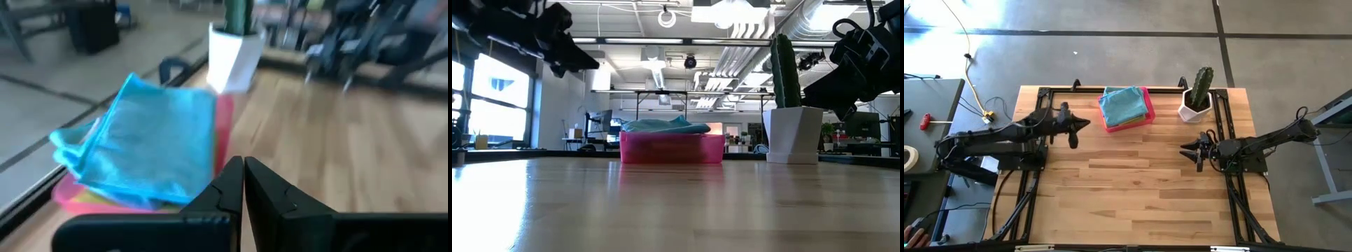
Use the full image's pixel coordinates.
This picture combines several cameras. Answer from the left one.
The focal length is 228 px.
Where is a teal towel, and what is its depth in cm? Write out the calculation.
Position in the image: (151, 143)
Endpoints: (77, 126), (213, 158)
Apparent size = √((213 - 77)² + (158 - 126)²) = 140 px
Actual size ≈ 18.2 cm
Distance = focal length × actual size / apparent size = 228 × 18.2 / 140 = 29.6 cm
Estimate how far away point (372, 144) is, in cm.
43.6
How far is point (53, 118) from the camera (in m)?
1.839
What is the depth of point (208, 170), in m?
0.273
